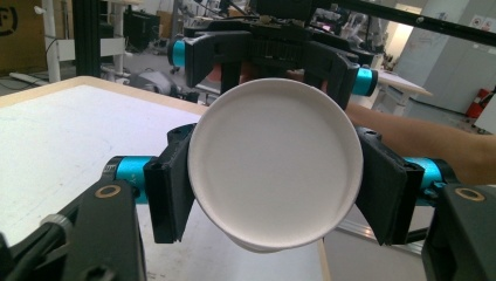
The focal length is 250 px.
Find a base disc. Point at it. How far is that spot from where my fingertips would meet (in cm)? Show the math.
Where the fingertips would meet: pixel (269, 157), depth ≈ 11.4 cm
Base disc: pixel (273, 162), depth ≈ 8.5 cm
Forward = object depth - fingertip depth = 8.5 - 11.4 = -2.9 cm
Right of the fingertips ≈ -0.1 cm
Down from the fingertips ≈ 0.0 cm
Straight-line distance = sqrt(forward^2 + right^2 + down^2) = sqrt((-2.9)^2 + (-0.1)^2 + 0.0^2) = 2.9 cm
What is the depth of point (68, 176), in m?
0.30
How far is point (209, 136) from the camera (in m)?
0.09
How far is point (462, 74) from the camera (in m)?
4.42
